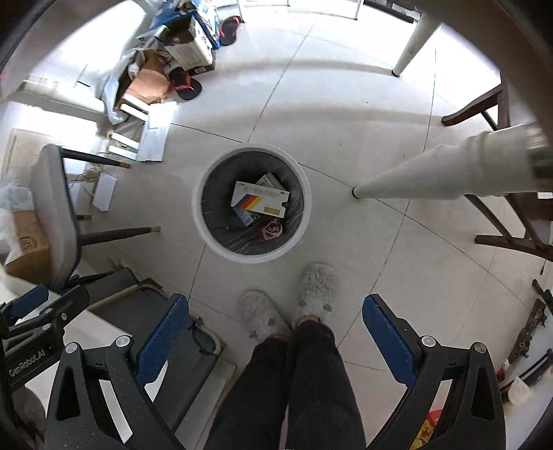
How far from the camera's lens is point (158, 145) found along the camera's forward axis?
73.4 centimetres

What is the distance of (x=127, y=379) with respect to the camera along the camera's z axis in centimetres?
4.3

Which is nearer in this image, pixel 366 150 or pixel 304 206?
pixel 304 206

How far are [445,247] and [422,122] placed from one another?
52.3 cm

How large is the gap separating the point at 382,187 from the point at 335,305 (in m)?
0.469

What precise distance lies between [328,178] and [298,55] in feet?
1.896

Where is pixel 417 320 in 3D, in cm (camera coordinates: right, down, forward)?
(59.4, 36.1, 69.6)

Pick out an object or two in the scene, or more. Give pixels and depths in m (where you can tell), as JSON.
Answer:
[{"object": "pale tiled floor", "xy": [380, 260], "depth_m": 0.698}, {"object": "pale table leg", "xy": [431, 172]}]

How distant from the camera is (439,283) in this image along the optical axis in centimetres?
67.3

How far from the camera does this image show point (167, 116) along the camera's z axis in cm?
72.9

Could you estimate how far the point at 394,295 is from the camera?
2.299 ft

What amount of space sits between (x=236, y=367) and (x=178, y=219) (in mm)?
623

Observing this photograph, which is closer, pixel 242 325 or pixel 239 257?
pixel 239 257

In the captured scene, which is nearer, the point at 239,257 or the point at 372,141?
the point at 239,257

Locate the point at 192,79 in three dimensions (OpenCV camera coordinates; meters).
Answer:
(-0.367, -0.684, 0.706)

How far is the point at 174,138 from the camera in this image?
0.738 metres

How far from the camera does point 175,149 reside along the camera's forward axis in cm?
74.1

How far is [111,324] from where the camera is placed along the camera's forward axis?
454 mm
